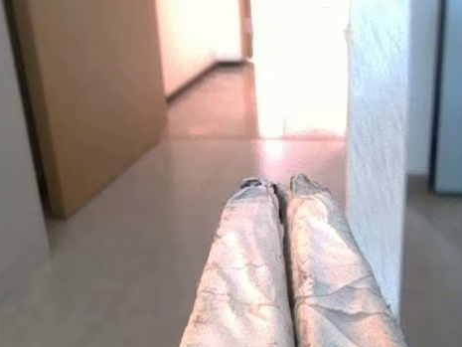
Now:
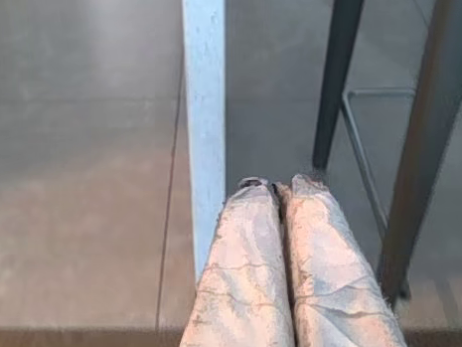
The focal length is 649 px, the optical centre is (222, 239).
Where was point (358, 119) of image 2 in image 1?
out of view
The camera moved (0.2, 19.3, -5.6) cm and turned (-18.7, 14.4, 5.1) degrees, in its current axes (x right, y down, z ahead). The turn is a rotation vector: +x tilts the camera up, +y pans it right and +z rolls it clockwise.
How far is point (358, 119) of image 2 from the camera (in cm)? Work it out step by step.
Match in image 1: out of view, so can't triangulate
Estimated depth ≈ 138.0 cm
